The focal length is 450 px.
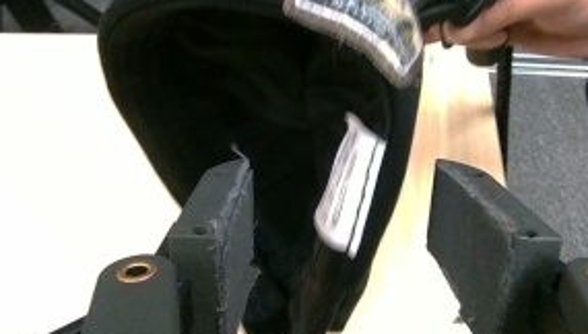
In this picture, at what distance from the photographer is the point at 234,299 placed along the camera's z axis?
8.5 centimetres

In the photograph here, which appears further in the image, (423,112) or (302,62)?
(423,112)

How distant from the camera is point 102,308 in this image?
61 millimetres

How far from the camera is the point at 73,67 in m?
0.43

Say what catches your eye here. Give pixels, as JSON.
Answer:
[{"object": "white tag", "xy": [351, 182]}, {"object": "cap", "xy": [279, 116]}]

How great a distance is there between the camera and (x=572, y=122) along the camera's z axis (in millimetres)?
1144

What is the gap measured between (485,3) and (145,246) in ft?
0.83

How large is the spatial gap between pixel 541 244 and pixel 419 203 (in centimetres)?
24.3

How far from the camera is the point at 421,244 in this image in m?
0.29

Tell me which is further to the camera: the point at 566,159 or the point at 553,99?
the point at 553,99

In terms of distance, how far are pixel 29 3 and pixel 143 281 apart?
59.91 inches

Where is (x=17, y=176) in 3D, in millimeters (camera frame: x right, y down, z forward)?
(-218, 7, 356)

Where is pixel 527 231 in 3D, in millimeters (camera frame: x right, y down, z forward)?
(39, 11, 73)

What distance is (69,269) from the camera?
30.3 centimetres

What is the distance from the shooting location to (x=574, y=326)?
6.3 centimetres

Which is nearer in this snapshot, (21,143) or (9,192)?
(9,192)

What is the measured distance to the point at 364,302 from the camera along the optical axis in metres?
0.27

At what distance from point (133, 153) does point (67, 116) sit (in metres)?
0.08
